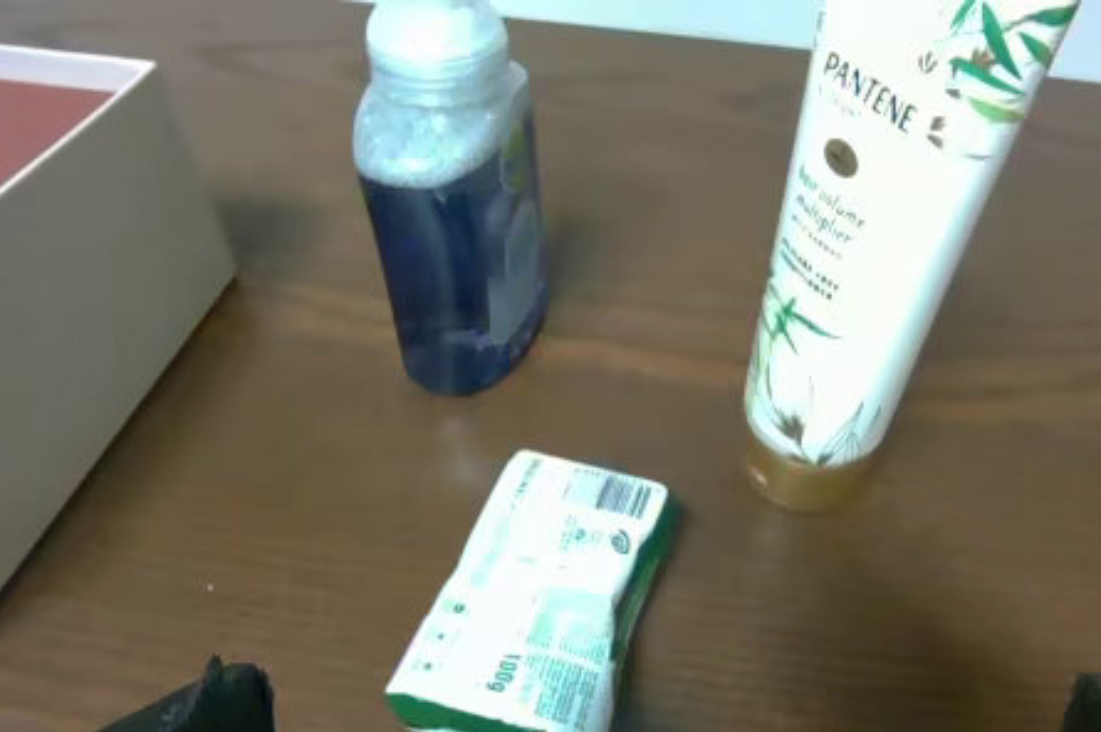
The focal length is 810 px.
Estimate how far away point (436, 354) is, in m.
0.29
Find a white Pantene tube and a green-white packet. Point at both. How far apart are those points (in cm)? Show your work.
White Pantene tube: pixel (929, 65), depth ≈ 16.5 cm
Green-white packet: pixel (505, 678), depth ≈ 19.7 cm
Difference across the image ≈ 16.5 cm
Depth difference = 19.7 − 16.5 = 3.2 cm
Straight-line distance = √(difference across the image² + depth difference²) = √(16.5² + 3.2²) = 16.8 cm
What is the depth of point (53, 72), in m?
0.28
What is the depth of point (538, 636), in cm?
20.5
